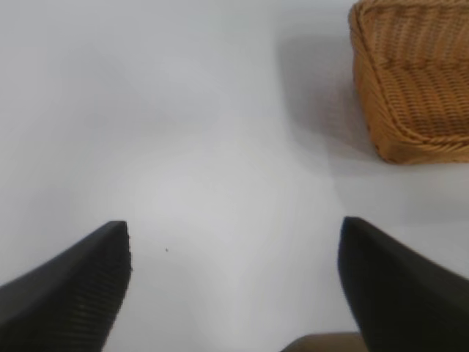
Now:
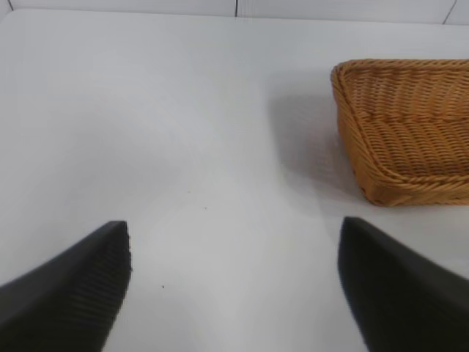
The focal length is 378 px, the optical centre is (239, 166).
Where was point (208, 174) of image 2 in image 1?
[211, 129]
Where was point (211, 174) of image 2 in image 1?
[214, 129]
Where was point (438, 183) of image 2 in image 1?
[461, 144]
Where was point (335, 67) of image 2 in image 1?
[354, 6]
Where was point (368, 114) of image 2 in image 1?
[386, 60]
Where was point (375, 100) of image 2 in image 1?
[396, 43]
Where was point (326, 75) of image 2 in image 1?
[343, 15]
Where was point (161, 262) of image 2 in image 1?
[163, 225]
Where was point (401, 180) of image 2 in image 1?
[421, 140]
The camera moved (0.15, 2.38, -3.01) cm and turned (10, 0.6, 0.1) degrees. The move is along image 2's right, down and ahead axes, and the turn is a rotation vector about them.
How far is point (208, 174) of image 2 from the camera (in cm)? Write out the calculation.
In image 1: (211, 129)
Lens distortion: small
Corrected for the turn = (211, 129) rotated by (-10, -0.6, -0.1) degrees = (207, 195)
Parallax in y = 195 - 174 = 21 px
Pixels from centre = 195 - 166 = 29 px
Depth = (focal length * move down - pixels from centre * move ahead) / parallax = (378 * 2.38 - 29 * (-3.01)) / 21 = (899.64 - (-87.29)) / 21 = 986.93 / 21 = 47.0 cm
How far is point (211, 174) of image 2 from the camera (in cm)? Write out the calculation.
In image 1: (214, 129)
Lens distortion: small
Corrected for the turn = (214, 129) rotated by (-10, -0.6, -0.1) degrees = (210, 195)
Parallax in y = 195 - 174 = 21 px
Pixels from centre = 195 - 166 = 29 px
Depth = (focal length * move down - pixels from centre * move ahead) / parallax = (378 * 2.38 - 29 * (-3.01)) / 21 = (899.64 - (-87.29)) / 21 = 986.93 / 21 = 47.0 cm
